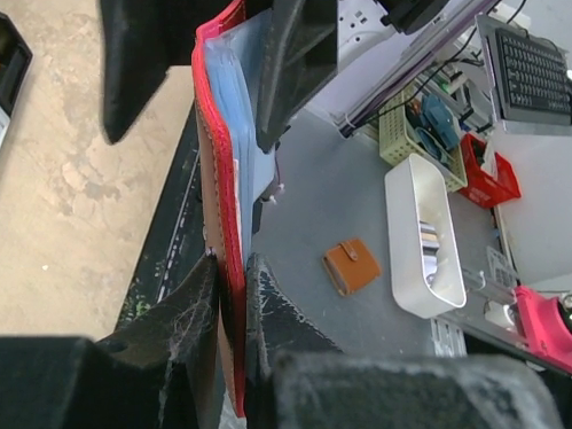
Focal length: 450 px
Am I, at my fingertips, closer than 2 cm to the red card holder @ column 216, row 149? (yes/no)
No.

